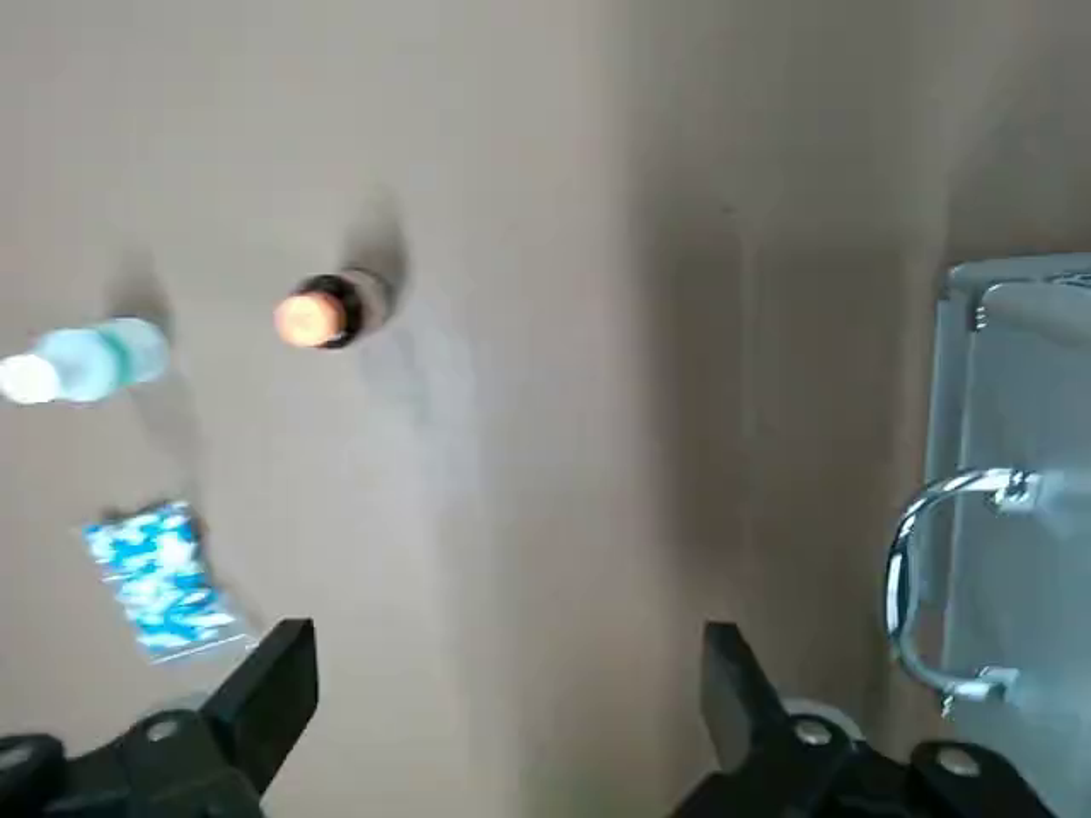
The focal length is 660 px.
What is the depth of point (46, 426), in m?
0.495
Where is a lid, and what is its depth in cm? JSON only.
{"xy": [28, 375], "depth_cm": 38.0}
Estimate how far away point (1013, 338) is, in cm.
30.2
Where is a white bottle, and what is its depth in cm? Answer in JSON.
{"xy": [80, 365], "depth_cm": 40.2}
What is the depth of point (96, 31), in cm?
42.1
